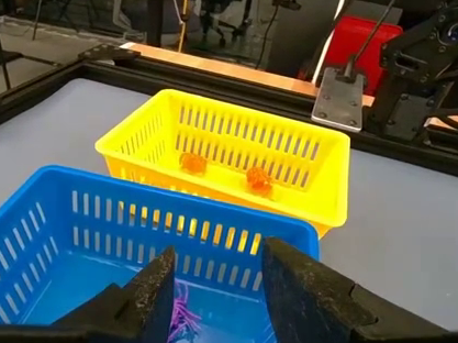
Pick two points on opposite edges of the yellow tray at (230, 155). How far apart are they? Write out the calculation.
Physical span ≈ 15.1 cm
Opposite edges: (121, 122), (347, 189)
Span in the image = √((347 − 121)² + (189 − 122)²) = 236 px
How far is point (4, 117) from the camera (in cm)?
34.1
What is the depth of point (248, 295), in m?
0.206
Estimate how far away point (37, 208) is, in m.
0.192
